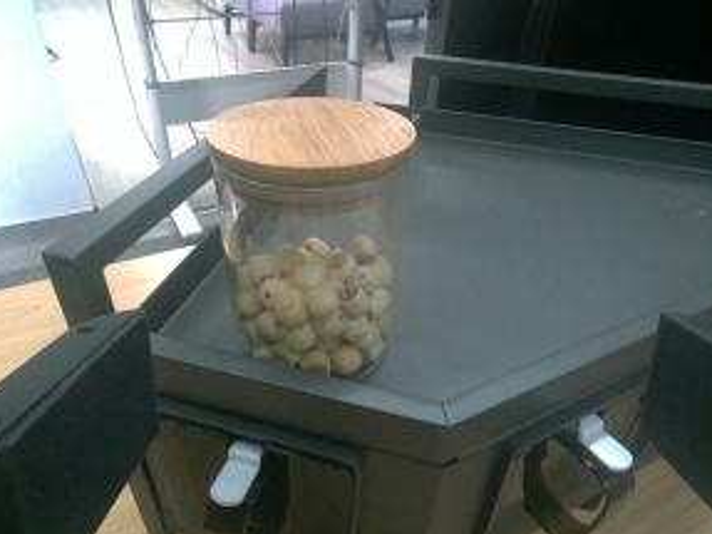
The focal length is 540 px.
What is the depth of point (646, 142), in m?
0.353
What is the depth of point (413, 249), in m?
0.263
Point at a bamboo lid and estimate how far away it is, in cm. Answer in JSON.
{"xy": [296, 142], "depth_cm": 15.5}
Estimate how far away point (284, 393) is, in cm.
16.2
